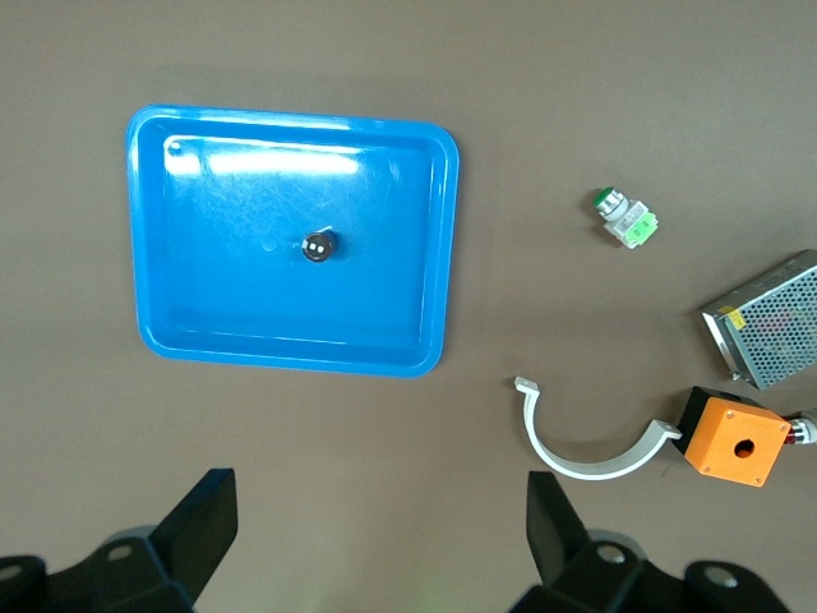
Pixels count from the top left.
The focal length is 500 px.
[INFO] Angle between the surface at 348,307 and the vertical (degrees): 90
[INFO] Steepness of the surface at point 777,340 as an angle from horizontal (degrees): 1
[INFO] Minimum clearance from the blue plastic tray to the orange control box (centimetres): 28.5
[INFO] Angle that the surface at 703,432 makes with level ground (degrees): 85
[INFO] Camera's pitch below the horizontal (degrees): 76
